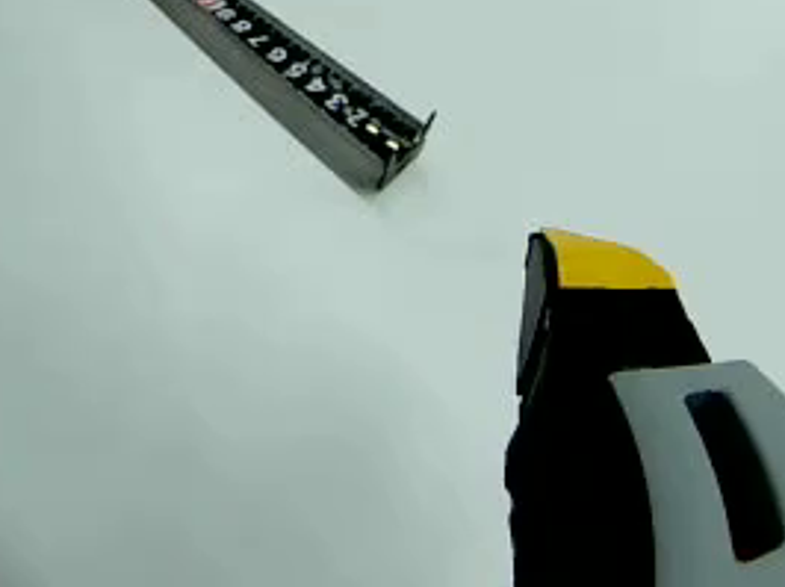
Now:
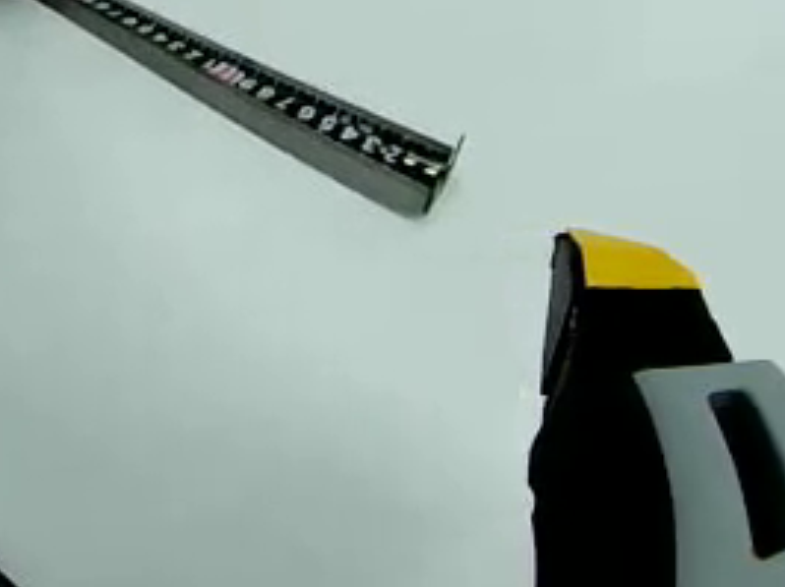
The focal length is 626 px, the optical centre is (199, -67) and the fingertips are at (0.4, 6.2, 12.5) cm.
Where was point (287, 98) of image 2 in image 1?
[262, 36]
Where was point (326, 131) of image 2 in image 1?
[292, 78]
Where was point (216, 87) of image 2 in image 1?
[194, 11]
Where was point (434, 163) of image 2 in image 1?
[398, 137]
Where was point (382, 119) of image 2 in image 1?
[354, 77]
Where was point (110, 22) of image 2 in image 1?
out of view
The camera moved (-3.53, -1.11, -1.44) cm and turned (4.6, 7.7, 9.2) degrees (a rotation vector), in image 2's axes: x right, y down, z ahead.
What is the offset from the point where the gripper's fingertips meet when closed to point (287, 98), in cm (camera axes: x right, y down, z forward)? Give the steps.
Match in image 1: (262, 36)
Lens distortion: small
Corrected for the turn = (262, 36) rotated by (-4.6, -7.7, -9.2) degrees = (198, 83)
Shift in x = 198 - 287 = -89 px
Pixels from centre = 198 - 199 = -1 px
Depth = (focal length * move right - pixels from centre * move ahead) / shift = (626 * (-3.53) - (-1) * (-1.44)) / (-89) = (-2209.78 - 1.44) / (-89) = -2211.22 / (-89) = 24.8 cm
Right of the camera: about 3.6 cm
Down from the camera: about 6.7 cm
Offset = (right, down, depth) - fingertips = (3.6, 6.7, 24.8) - (0.4, 6.2, 12.5) = (3.2, 0.5, 12.3) cm
Would closing now pinch that exact spot? no
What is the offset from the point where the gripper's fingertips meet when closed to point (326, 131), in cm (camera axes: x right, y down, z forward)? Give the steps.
Match in image 1: (292, 78)
Lens distortion: small
Corrected for the turn = (292, 78) rotated by (-4.6, -7.7, -9.2) degrees = (235, 119)
Shift in x = 235 - 326 = -91 px
Pixels from centre = 235 - 199 = 36 px
Depth = (focal length * move right - pixels from centre * move ahead) / shift = (626 * (-3.53) - 36 * (-1.44)) / (-91) = (-2209.78 - (-51.84)) / (-91) = -2157.94 / (-91) = 23.7 cm
Right of the camera: about 5.0 cm
Down from the camera: about 7.9 cm
Offset = (right, down, depth) - fingertips = (5.0, 7.9, 23.7) - (0.4, 6.2, 12.5) = (4.6, 1.7, 11.2) cm
Would closing now pinch that exact spot? no
